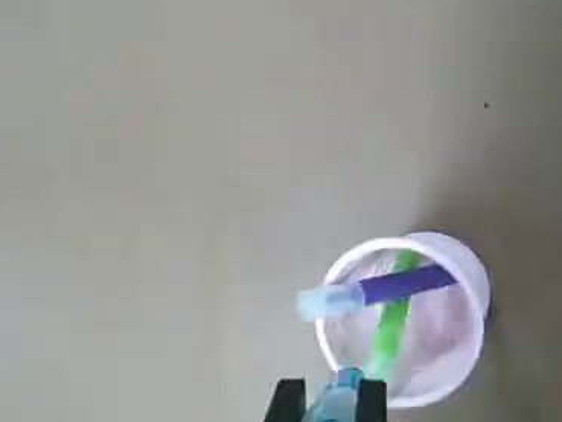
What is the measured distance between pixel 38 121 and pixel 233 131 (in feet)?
0.589

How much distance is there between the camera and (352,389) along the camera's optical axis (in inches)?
6.27

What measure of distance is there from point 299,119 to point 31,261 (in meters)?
0.268

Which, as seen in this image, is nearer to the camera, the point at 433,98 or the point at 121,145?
the point at 433,98

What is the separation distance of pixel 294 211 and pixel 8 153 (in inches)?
10.39

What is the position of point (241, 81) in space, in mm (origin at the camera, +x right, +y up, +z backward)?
(-27, 95, -442)

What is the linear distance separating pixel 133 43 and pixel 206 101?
79mm

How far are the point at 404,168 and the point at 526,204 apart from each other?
0.084 metres

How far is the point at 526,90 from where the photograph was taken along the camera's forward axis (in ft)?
1.181

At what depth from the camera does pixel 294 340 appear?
0.435m

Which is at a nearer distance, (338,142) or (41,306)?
(338,142)

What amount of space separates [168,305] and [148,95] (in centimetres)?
16.4

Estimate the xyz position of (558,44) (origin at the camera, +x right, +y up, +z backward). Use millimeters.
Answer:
(173, 105, -351)

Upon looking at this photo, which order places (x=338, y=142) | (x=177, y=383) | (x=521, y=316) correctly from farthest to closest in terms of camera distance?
1. (x=177, y=383)
2. (x=338, y=142)
3. (x=521, y=316)

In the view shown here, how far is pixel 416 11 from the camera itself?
386mm

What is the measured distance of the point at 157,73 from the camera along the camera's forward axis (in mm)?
470

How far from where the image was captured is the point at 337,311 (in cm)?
31.4

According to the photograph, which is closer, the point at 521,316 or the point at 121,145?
the point at 521,316

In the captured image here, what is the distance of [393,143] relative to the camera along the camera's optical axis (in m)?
0.397

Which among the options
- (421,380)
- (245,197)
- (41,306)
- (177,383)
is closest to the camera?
(421,380)

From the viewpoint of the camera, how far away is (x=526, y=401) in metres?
0.368

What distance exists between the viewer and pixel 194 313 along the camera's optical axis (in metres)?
0.468

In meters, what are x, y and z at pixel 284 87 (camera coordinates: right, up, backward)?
(0.003, 0.088, -0.428)
